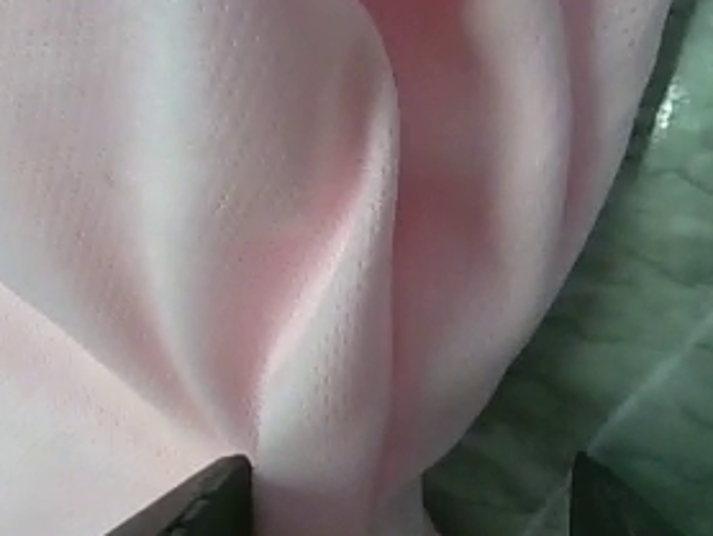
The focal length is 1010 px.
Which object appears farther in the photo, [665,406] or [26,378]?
[26,378]

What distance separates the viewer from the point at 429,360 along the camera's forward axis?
128 millimetres

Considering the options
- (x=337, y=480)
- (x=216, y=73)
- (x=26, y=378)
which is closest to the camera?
(x=216, y=73)

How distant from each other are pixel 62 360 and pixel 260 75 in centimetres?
9.1

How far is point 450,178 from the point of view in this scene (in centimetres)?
12.3

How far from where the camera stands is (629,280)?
132 millimetres

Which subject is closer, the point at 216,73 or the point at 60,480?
the point at 216,73

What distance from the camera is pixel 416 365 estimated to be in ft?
0.42

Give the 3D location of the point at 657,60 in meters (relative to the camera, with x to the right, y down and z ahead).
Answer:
(0.036, -0.025, 0.119)

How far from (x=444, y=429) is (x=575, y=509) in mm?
21

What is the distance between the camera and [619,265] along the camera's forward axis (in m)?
0.13

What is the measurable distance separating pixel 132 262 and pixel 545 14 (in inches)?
2.36

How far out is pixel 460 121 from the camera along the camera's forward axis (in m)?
0.12

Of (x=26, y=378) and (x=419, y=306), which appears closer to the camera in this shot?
(x=419, y=306)

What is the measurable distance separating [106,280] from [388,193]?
42mm

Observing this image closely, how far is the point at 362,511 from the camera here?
13.2 centimetres

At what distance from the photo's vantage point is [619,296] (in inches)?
5.25

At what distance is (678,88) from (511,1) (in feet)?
0.08

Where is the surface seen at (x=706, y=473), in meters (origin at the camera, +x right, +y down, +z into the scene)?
(0.049, 0.028, 0.135)

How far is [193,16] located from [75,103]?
0.077ft

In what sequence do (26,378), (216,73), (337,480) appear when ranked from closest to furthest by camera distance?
(216,73), (337,480), (26,378)

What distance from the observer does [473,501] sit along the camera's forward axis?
0.538 ft

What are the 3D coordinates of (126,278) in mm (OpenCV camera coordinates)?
(-30, 2, 135)
